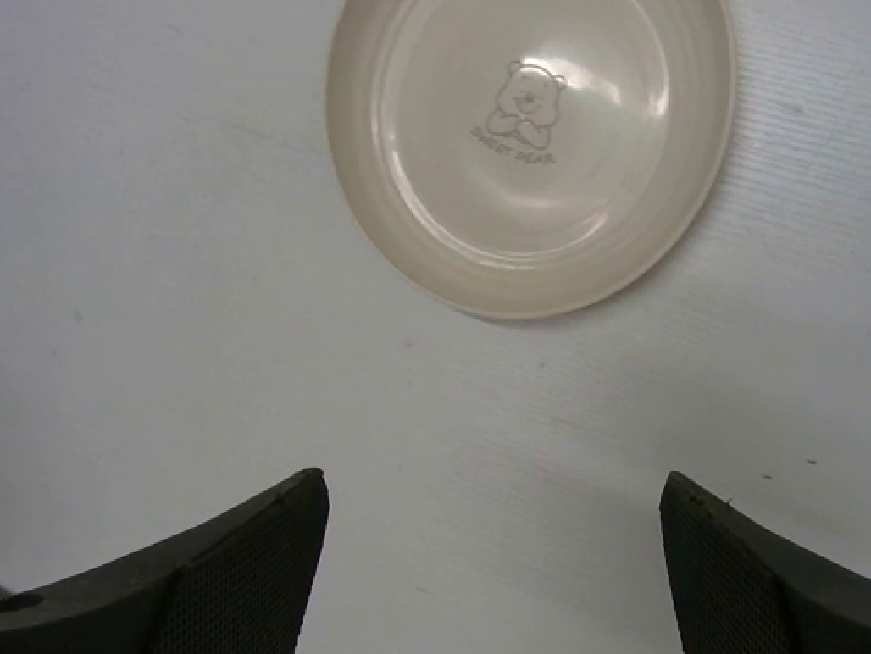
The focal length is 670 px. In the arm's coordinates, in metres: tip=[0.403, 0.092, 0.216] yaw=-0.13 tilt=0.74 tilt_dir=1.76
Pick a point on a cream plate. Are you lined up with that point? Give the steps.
Cream plate: pixel (529, 141)
Going straight down, the gripper lands at: (620, 371)
Gap right in the image ≈ -0.048 m
Gap up in the image ≈ 0.114 m
Image right, in the arm's axes = (cos(yaw), sin(yaw)) = (cos(-0.13), sin(-0.13)) = (0.992, -0.130)
Image up, in the arm's axes = (-sin(yaw), cos(yaw)) = (0.130, 0.992)
Move = gap right × image right + gap up × image up = -0.048 × (0.992, -0.130) + 0.114 × (0.130, 0.992) = (-0.033, 0.119) m
Goal = tip + move = (0.403, 0.092) + (-0.033, 0.119) = (0.370, 0.211) m
Length of the move = √((-0.033)² + 0.119²) = 0.123 m
Lined up (within 0.02 m)? 0.123 ≥ 0.02, so no
